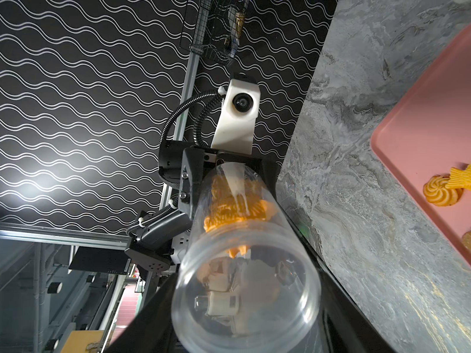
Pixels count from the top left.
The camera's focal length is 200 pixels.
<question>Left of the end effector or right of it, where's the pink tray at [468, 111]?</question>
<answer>To grasp the pink tray at [468, 111], the jaws have to slide right.</answer>
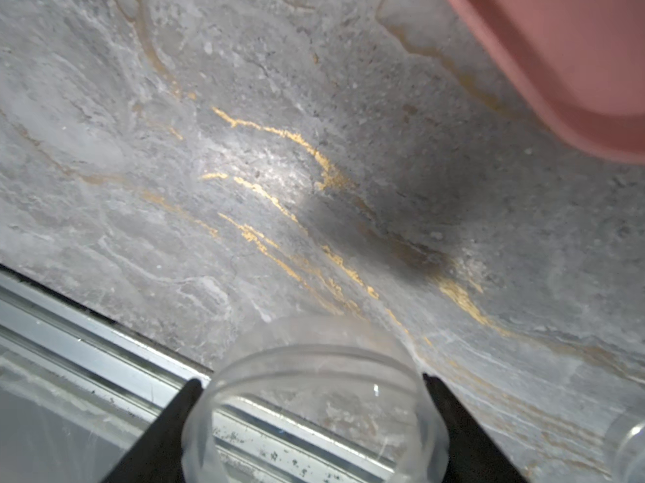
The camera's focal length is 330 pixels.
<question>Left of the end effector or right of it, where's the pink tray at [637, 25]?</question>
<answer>To grasp the pink tray at [637, 25], the jaws have to slide right.</answer>
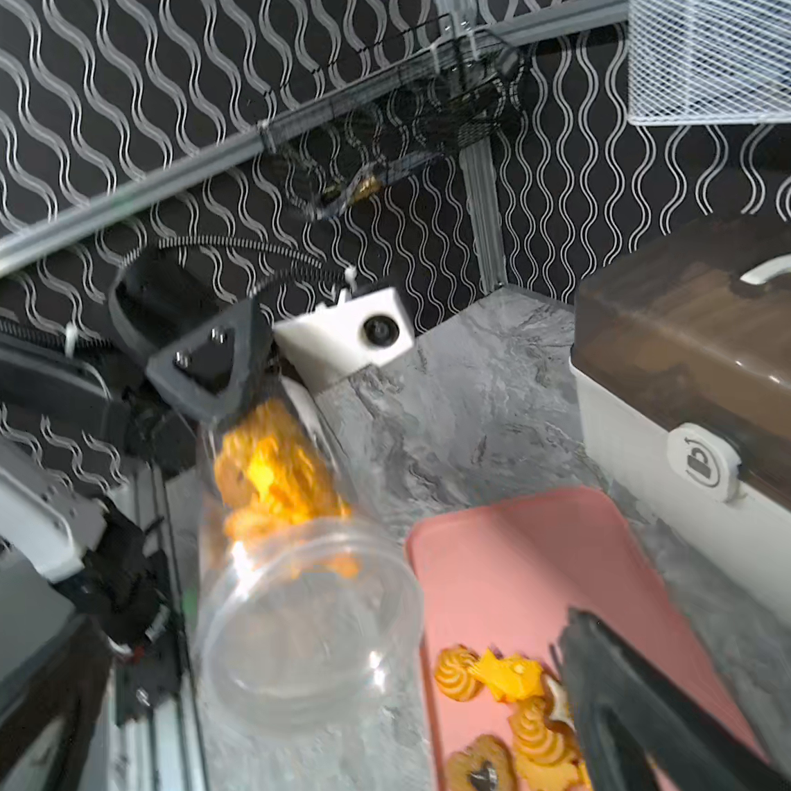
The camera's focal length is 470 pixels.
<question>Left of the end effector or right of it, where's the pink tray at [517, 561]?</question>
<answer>To grasp the pink tray at [517, 561], the jaws have to slide right.</answer>
